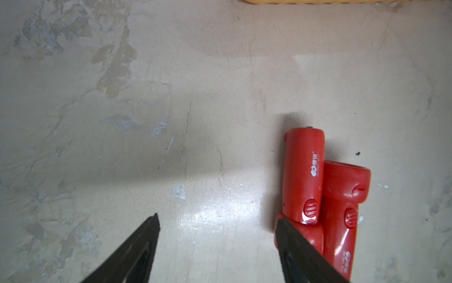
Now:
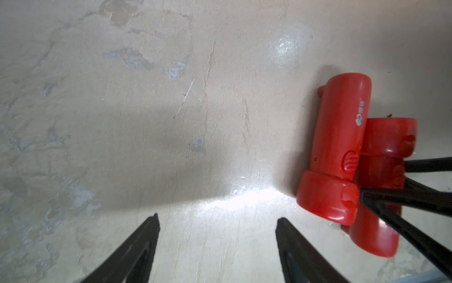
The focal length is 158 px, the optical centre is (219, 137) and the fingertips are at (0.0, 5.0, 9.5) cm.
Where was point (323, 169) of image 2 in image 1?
[289, 214]
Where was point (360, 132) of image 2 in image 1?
[317, 182]
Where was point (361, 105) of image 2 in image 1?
[314, 157]
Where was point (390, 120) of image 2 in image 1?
[346, 168]
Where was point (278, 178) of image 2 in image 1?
[252, 216]
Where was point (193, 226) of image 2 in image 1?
[177, 260]
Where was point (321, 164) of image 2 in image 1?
[288, 210]
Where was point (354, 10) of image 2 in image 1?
[317, 61]
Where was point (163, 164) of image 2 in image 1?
[150, 208]
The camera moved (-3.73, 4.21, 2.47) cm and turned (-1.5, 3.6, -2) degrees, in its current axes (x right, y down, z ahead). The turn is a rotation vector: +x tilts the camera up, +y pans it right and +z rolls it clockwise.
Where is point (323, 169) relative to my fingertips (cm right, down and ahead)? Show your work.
In image 1: (289, 214)
Lens distortion: small
Corrected for the turn = (289, 214) rotated by (1.5, -3.6, 2) degrees = (274, 209)
Disparity in x = 274 - 323 = -49 px
Pixels from centre = 274 - 219 = 55 px
Depth = (focal length · move right - pixels from centre · move ahead) / disparity = (158 · (-3.73) - 55 · 2.47) / (-49) = (-589.34 - 135.85) / (-49) = -725.19 / (-49) = 14.8 cm
Right of the camera ≈ 9.7 cm
Down from the camera ≈ 2.8 cm
Offset = (right, down, depth) - fingertips = (9.7, 2.8, 14.8) - (0.0, 5.0, 9.5) = (9.7, -2.2, 5.3) cm
Would the fingertips close on that exact spot? no
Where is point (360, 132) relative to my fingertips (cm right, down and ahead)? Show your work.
In image 1: (317, 182)
Lens distortion: small
Corrected for the turn = (317, 182) rotated by (1.5, -3.6, 2) degrees = (302, 179)
Disparity in x = 302 - 360 = -58 px
Pixels from centre = 302 - 219 = 83 px
Depth = (focal length · move right - pixels from centre · move ahead) / disparity = (158 · (-3.73) - 83 · 2.47) / (-58) = (-589.34 - 205.01) / (-58) = -794.35 / (-58) = 13.7 cm
Right of the camera = (x - centre x) · depth / focal length = (360 - 219) · 13.7 / 158 = 12.2 cm
Down from the camera = (y - centre y) · depth / focal length = (132 - 137) · 13.7 / 158 = -0.4 cm
Offset = (right, down, depth) - fingertips = (12.2, -0.4, 13.7) - (0.0, 5.0, 9.5) = (12.2, -5.4, 4.2) cm
Would the fingertips close on that exact spot? no
